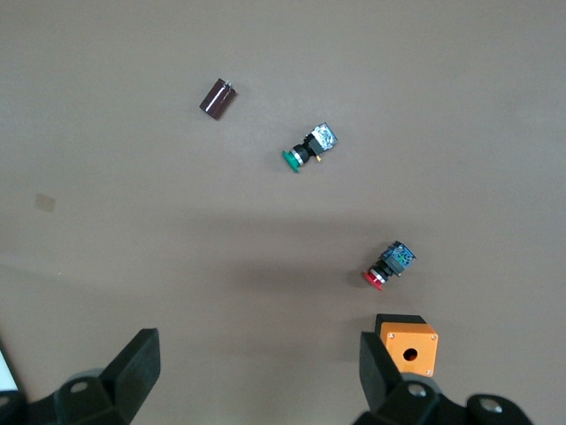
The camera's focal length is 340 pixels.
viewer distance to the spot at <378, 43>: 50.2 cm
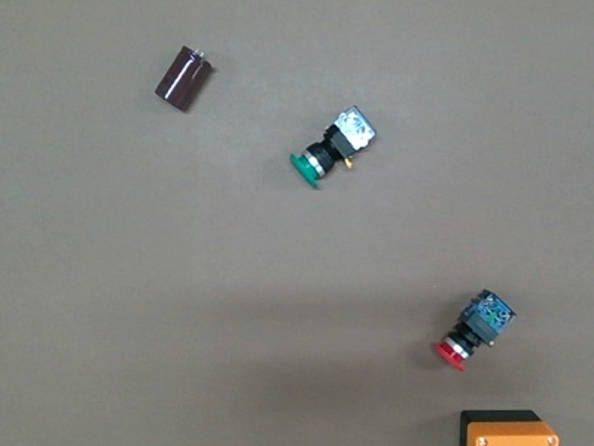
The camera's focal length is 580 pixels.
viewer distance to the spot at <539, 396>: 56.4 cm
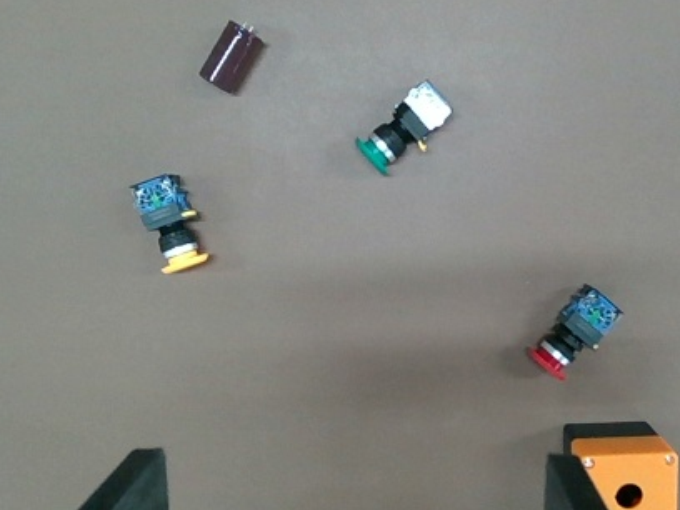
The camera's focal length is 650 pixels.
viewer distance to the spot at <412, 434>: 57.7 cm
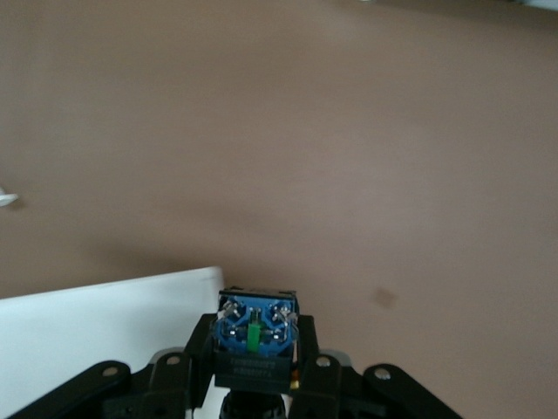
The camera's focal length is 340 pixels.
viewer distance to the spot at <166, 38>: 51.2 cm
